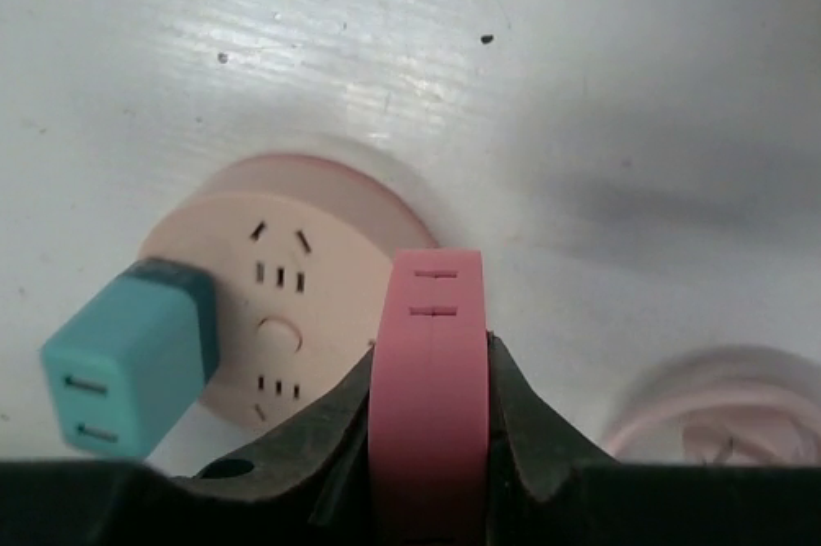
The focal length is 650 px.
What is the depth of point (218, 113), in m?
0.198
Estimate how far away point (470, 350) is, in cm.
10.0
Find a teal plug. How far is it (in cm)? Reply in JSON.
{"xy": [133, 358], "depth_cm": 16.2}
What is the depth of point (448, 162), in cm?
19.3
